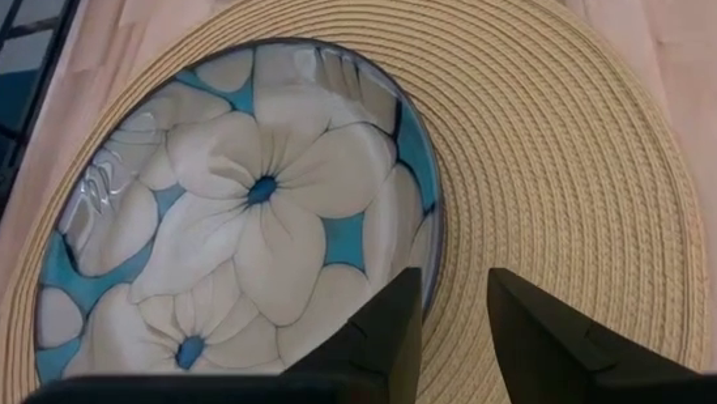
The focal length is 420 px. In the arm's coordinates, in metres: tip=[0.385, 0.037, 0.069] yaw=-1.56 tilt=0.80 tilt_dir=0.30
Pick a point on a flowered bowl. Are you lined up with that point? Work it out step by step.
Flowered bowl: at (250, 213)
Going straight down, the gripper lands at: (490, 321)
Offset right in the image ~ -0.115 m
Offset up in the image ~ 0.055 m
Image right, in the arm's axes = (cos(yaw), sin(yaw)) = (cos(-1.56), sin(-1.56)) = (0.011, -1.000)
Image up, in the arm's axes = (-sin(yaw), cos(yaw)) = (1.000, 0.011)
Move = offset right * image right + offset up * image up = -0.115 * (0.011, -1.000) + 0.055 * (1.000, 0.011) = (0.054, 0.116) m
Target = tip + move = (0.385, 0.037) + (0.054, 0.116) = (0.439, 0.153) m
Length of the move = sqrt(0.054**2 + 0.116**2) = 0.128 m
Lined up (within 0.02 m)? 0.128 >= 0.02, so no
